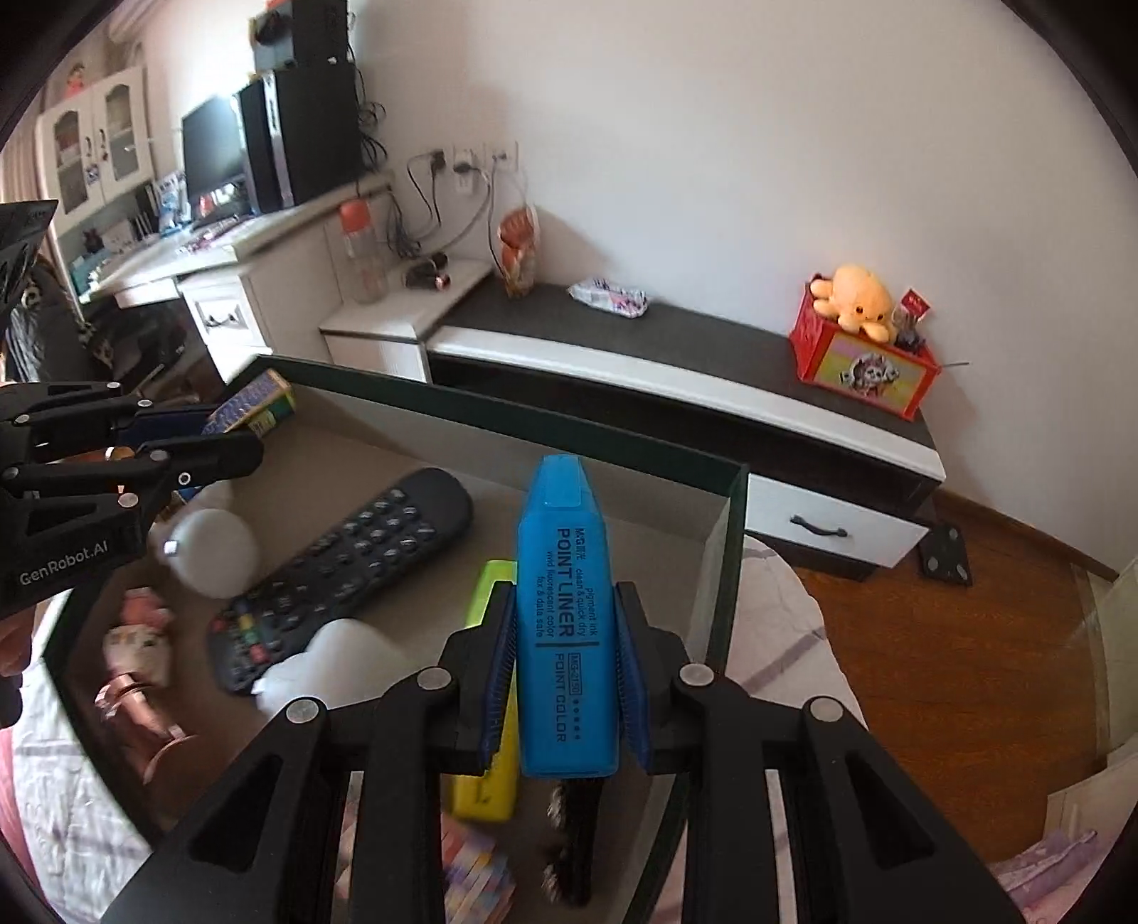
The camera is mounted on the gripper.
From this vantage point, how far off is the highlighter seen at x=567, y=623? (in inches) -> 4.0 inches.
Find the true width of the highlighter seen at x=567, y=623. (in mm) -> 24 millimetres.
